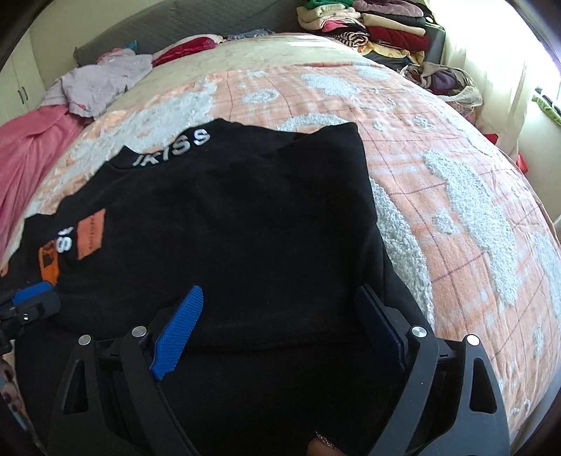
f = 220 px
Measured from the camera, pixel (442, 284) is 107 millimetres away.
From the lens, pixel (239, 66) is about 462 millimetres away.
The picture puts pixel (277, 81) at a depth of 339 millimetres.
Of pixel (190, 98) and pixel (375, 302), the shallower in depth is pixel (375, 302).
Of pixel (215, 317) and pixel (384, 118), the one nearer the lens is pixel (215, 317).
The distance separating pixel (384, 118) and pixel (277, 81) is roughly 222 millimetres.
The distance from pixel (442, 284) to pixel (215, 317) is 142 millimetres.
